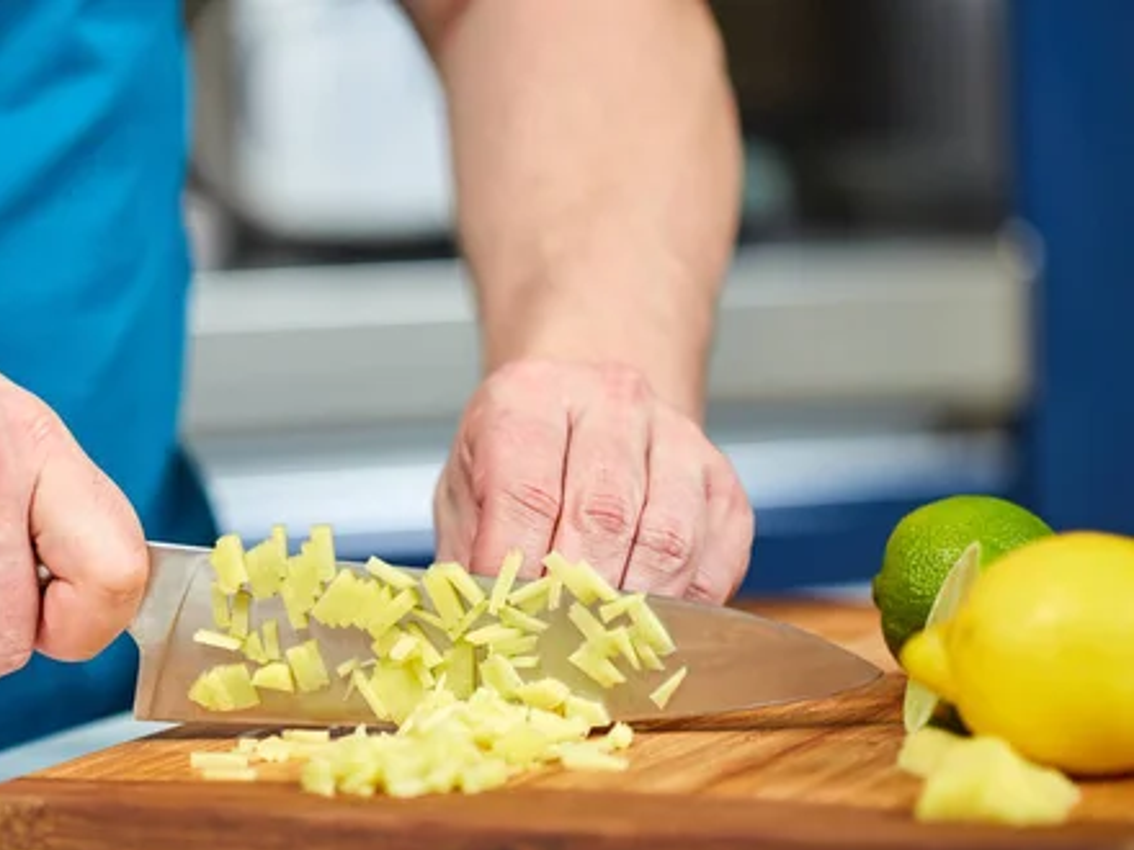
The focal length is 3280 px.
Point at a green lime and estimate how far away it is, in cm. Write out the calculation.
Pixel: (941, 552)
Endpoints: (877, 606), (1014, 503)
Size in the image = sqrt((1014 - 877)**2 + (606 - 503)**2) = 171 px
Actual size ~ 5.1 cm
Distance = focal length * actual size / size in the image = 3280 * 5.1 / 171 = 97.8 cm
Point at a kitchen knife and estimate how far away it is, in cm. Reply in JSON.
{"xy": [184, 604], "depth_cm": 93.3}
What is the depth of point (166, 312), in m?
1.130
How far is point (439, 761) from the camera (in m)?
0.858
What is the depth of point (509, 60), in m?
1.166
